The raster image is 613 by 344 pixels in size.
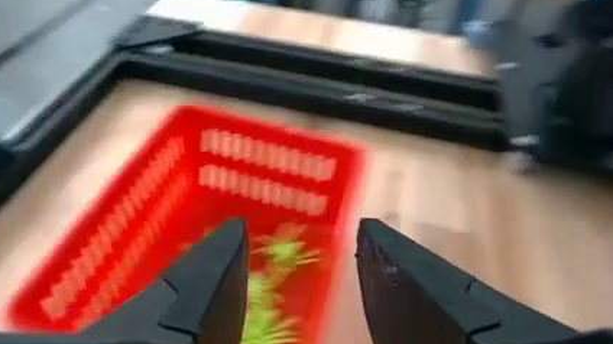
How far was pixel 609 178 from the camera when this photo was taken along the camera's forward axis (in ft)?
1.149

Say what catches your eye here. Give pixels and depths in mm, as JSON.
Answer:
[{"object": "red basket", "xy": [132, 230], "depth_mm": 233}]

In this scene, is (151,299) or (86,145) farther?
(86,145)

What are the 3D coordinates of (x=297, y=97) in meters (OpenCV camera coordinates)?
(-0.008, -0.059, 0.369)

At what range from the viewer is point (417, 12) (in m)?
2.266

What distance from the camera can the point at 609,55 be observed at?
0.313m

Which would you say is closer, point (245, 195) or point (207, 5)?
point (245, 195)

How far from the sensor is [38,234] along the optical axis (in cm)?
25.6

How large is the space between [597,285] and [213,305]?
281 mm

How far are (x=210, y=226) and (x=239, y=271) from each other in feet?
0.657

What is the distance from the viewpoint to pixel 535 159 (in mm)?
335

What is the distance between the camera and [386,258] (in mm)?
87

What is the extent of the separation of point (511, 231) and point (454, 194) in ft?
0.135

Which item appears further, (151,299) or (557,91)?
(557,91)

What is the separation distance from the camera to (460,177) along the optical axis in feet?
1.103

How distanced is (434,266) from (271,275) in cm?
17.8

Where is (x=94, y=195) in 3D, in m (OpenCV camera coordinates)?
(-0.133, 0.015, 0.283)

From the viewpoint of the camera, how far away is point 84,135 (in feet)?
1.059
